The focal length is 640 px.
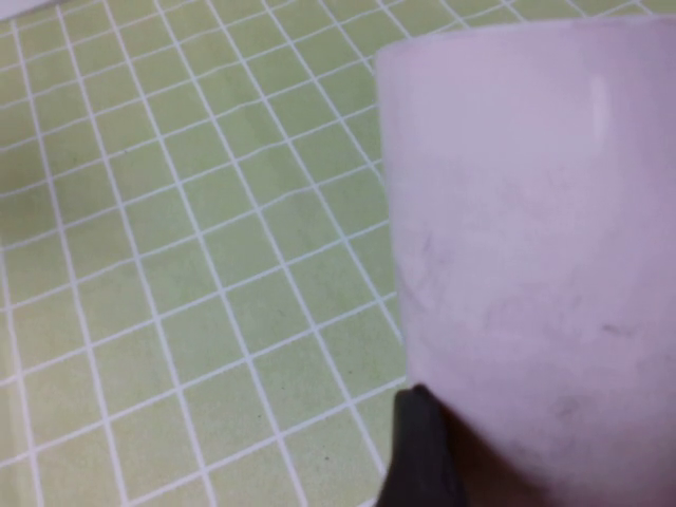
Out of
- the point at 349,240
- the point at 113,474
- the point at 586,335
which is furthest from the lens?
the point at 349,240

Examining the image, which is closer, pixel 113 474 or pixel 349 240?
pixel 113 474

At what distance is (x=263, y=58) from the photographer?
19.11 inches

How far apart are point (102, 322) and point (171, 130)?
156 mm

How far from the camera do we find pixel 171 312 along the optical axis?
1.216 ft

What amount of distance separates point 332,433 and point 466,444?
0.729ft

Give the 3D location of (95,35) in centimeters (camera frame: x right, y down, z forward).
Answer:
(-19.4, -18.8, 53.4)

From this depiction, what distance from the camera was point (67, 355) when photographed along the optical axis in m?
0.363

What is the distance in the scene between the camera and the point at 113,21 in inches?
21.29

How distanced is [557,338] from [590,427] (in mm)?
15

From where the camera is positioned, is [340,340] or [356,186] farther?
[356,186]

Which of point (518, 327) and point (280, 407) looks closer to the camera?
point (518, 327)

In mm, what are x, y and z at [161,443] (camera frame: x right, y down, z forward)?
(-86, 93, 328)

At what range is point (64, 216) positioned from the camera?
1.392 feet

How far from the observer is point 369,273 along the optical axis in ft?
1.207

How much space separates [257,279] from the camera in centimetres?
37.6

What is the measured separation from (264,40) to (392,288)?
0.247 meters

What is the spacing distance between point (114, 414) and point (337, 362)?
121 mm

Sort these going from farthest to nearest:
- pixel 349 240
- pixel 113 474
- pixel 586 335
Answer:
pixel 349 240 → pixel 113 474 → pixel 586 335

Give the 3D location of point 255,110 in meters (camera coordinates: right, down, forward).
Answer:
(-0.053, -0.108, 0.456)

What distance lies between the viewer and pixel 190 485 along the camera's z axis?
12.37 inches

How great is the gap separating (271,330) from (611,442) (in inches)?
10.76

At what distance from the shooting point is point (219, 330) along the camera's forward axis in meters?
0.360
